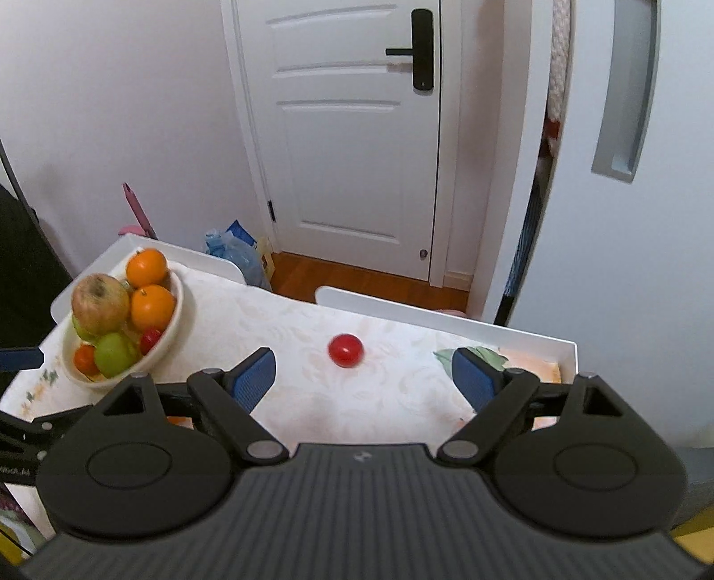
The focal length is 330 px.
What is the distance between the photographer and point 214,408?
0.229ft

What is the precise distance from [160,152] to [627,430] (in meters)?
1.226

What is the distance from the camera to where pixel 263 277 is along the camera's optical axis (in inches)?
44.65

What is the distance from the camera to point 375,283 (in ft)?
4.883

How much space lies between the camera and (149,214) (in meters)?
0.947

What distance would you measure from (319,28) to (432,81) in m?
0.429

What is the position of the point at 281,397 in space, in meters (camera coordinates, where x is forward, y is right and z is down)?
(0.287, -0.074, 0.112)

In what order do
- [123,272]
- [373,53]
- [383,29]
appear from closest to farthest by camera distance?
[123,272] → [383,29] → [373,53]

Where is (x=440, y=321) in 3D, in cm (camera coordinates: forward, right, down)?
(31.0, 7.5, 4.3)

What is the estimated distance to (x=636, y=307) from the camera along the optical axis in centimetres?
29.0

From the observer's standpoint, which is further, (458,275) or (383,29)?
(458,275)

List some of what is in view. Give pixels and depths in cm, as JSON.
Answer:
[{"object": "blue bag", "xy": [234, 250], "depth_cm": 105.9}, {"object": "bowl", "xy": [179, 308], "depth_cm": 33.1}]

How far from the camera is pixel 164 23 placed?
0.709 meters

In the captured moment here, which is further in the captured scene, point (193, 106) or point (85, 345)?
point (193, 106)

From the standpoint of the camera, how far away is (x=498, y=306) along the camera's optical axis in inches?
14.60

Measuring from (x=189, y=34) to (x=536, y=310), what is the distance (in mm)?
1298

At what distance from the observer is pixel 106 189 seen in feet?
2.491

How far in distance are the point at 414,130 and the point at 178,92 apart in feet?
2.743
